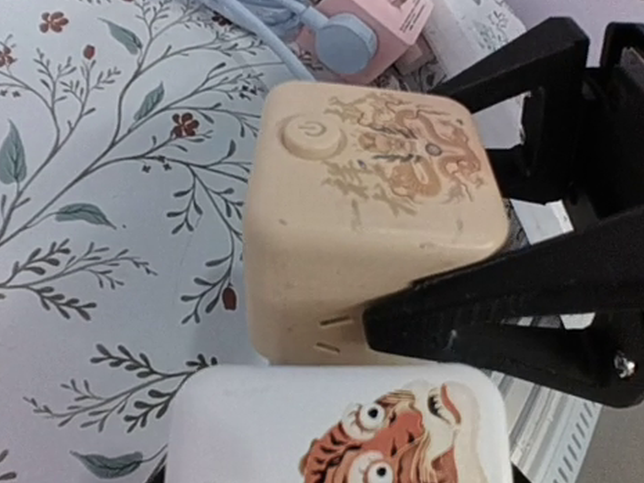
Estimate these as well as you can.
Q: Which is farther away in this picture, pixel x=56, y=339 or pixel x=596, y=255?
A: The more distant is pixel x=56, y=339.
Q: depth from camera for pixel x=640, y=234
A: The camera is 7.5 cm from pixel x=640, y=234.
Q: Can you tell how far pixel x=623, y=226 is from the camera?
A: The depth is 7.7 cm.
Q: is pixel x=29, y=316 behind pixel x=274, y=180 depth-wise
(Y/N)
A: Y.
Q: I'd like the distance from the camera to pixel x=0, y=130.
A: Maybe 17.7 cm.
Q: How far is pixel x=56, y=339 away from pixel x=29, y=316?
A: I'd say 1.4 cm.
